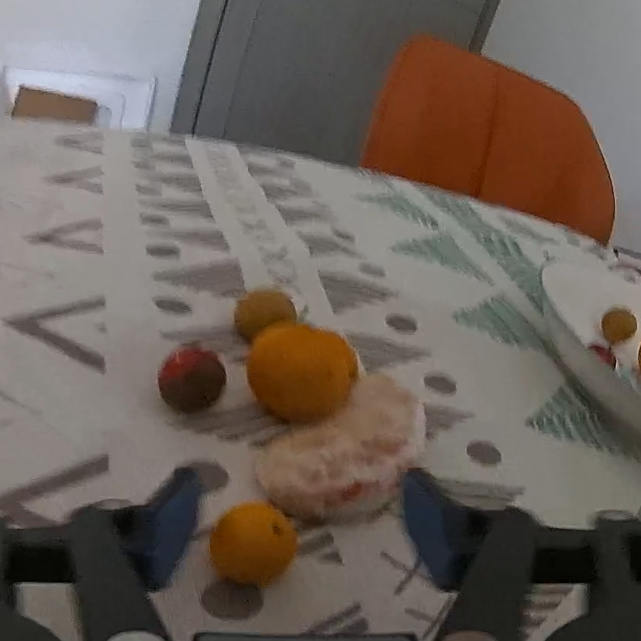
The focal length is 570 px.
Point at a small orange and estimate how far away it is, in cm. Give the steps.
Position in the image: (254, 552)
Edge pixels: (209, 537), (297, 550)
Span in the image = sqrt((297 - 209)^2 + (550 - 537)^2) = 89 px
Physical span: about 2.5 cm
Distance from the camera = focal length * physical span / span in the image = 570 * 2.5 / 89 = 16.0 cm
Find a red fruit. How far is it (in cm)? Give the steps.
Position in the image: (193, 379)
Edge pixels: (166, 404), (216, 354)
Span in the image = sqrt((216 - 166)^2 + (404 - 354)^2) = 71 px
Physical span: about 2.6 cm
Distance from the camera = focal length * physical span / span in the image = 570 * 2.6 / 71 = 20.9 cm
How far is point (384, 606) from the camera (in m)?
0.165
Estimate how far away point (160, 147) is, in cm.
43.7
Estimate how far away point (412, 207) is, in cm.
47.9
